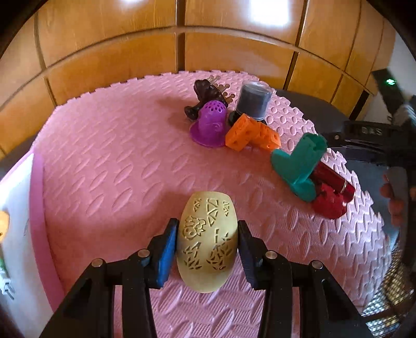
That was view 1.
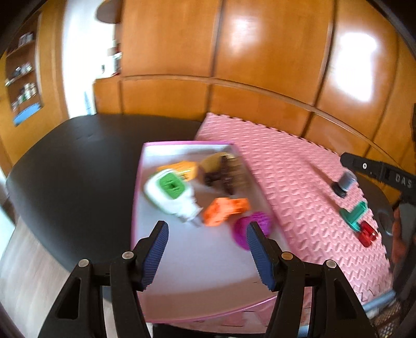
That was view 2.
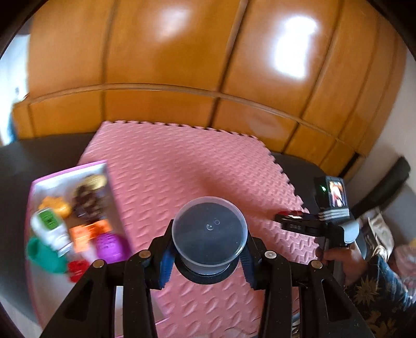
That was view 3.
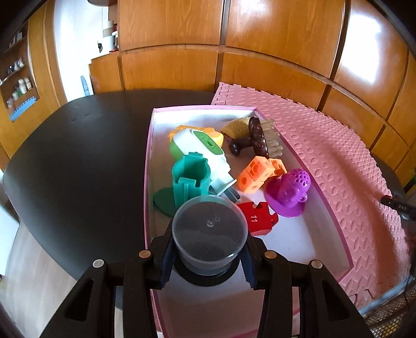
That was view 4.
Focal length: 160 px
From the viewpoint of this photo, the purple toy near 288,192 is 15 cm away.
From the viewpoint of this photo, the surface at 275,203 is 17 cm away.
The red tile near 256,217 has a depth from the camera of 14 cm.
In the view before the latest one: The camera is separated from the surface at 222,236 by 8 cm.
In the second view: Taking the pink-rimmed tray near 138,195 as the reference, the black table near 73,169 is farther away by 11 cm.
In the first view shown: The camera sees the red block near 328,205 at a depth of 13 cm.
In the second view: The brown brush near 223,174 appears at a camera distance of 23 cm.
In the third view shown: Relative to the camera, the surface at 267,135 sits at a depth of 62 cm.
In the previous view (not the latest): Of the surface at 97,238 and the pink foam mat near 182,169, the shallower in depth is the surface at 97,238.
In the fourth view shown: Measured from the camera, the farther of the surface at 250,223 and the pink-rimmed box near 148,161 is the pink-rimmed box near 148,161.
